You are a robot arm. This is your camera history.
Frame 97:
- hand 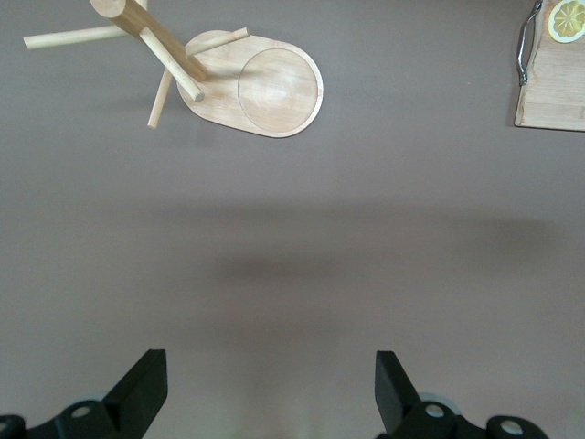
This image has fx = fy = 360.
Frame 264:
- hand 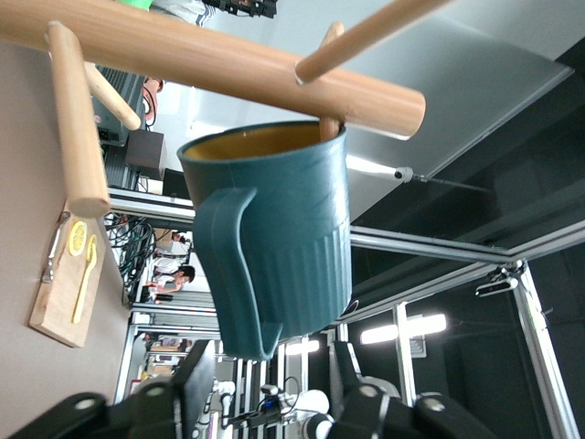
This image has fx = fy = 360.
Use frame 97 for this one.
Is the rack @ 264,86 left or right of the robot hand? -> left
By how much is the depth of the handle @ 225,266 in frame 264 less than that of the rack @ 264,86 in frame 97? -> 39.7 centimeters
